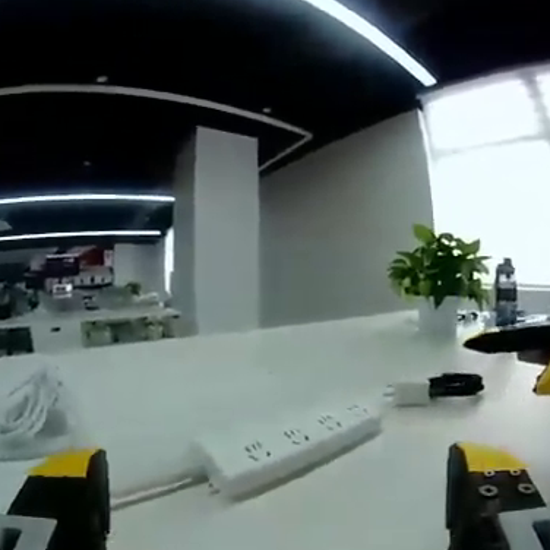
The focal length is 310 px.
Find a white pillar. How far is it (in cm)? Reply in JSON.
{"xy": [215, 290], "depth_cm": 288.5}
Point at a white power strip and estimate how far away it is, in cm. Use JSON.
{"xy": [247, 458], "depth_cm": 24.8}
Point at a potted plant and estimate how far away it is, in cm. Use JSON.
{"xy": [439, 272], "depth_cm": 86.4}
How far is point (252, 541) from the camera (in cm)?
17.3
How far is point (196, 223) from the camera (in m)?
2.739
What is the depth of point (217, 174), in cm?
282.9
